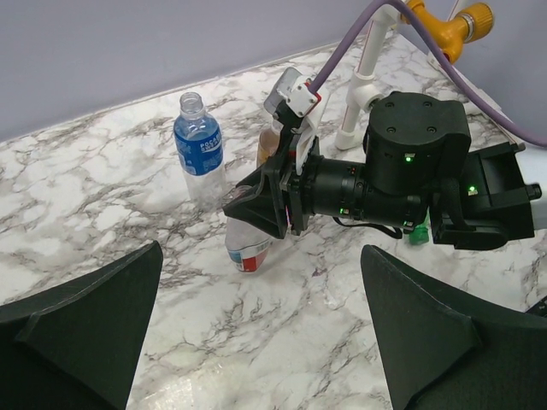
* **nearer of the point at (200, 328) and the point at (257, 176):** The point at (257, 176)
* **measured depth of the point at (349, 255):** 55 centimetres
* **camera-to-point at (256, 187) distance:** 34 centimetres
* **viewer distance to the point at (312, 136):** 29 centimetres
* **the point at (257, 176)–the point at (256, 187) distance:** 5 centimetres
